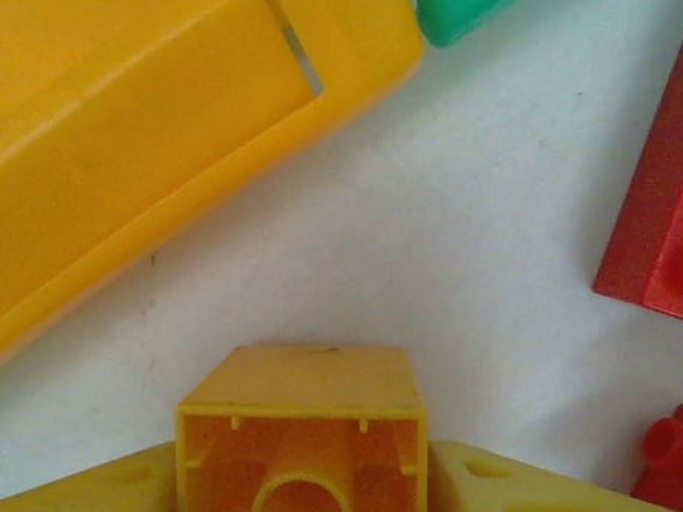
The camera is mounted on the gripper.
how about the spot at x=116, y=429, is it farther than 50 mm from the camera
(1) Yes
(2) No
(1) Yes
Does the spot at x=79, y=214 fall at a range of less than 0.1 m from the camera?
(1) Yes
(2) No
(1) Yes
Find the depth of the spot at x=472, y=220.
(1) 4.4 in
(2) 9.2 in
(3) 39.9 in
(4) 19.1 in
(1) 4.4 in
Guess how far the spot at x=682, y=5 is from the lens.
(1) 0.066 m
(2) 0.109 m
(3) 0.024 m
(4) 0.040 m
(2) 0.109 m
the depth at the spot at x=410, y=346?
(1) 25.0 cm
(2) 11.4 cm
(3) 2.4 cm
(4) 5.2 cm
(2) 11.4 cm
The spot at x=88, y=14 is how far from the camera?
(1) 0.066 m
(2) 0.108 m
(2) 0.108 m
